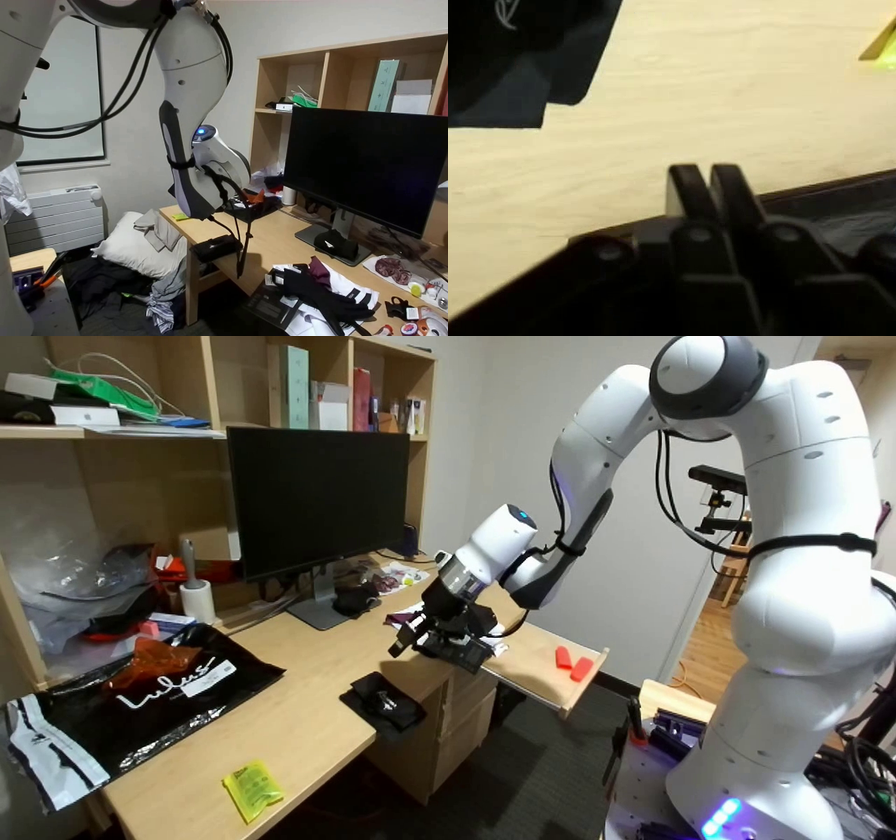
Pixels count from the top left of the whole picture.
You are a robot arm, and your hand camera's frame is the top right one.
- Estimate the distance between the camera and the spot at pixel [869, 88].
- 46.6 cm
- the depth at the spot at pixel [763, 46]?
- 38.3 cm
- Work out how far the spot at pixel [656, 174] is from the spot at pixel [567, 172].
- 7.0 cm
